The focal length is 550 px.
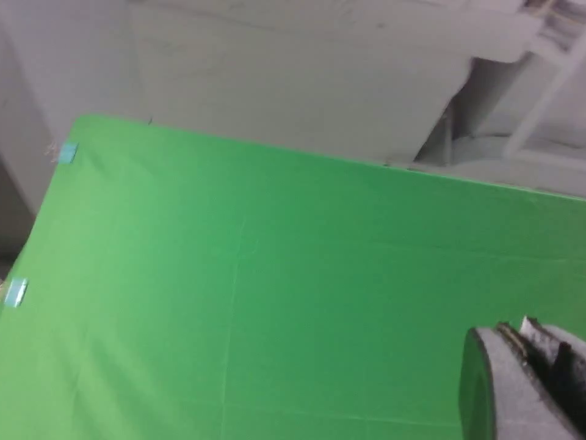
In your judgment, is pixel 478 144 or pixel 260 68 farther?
pixel 478 144

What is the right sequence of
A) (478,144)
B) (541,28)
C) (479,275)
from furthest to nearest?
(478,144)
(541,28)
(479,275)

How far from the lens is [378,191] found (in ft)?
2.895

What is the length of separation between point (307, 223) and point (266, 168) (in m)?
0.115

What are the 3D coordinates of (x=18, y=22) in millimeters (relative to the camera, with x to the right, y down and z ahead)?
(-1141, -821, 2341)

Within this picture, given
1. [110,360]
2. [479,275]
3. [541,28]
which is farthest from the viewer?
[541,28]

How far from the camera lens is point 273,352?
0.736 m

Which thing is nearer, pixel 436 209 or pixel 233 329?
pixel 233 329

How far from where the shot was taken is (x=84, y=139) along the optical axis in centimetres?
88.3

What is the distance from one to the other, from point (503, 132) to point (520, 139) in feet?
0.301

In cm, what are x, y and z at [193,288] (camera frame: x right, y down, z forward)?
(-13.8, 9.6, 76.8)

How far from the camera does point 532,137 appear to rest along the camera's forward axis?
2733 mm

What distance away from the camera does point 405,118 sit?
8.793ft

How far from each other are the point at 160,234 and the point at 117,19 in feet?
5.968

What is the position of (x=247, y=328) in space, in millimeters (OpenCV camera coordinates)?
(-62, 147, 748)

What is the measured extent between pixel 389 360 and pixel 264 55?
6.254ft

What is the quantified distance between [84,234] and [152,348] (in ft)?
0.656

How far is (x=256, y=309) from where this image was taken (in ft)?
2.502

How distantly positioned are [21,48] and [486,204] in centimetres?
228.8

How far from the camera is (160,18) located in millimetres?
2306

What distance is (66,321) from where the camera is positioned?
2.389ft

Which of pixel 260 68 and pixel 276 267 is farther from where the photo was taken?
pixel 260 68

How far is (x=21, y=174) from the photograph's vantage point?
119.44 inches
